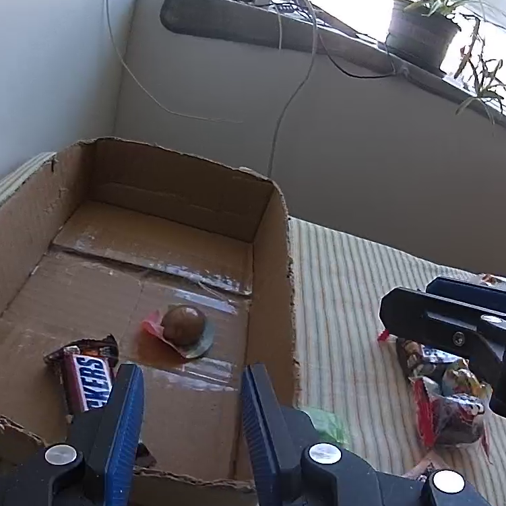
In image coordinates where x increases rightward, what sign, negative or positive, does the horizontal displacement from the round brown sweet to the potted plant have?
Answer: positive
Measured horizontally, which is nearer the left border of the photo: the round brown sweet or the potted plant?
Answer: the round brown sweet
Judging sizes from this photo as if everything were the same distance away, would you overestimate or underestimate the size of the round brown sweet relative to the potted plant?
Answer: overestimate
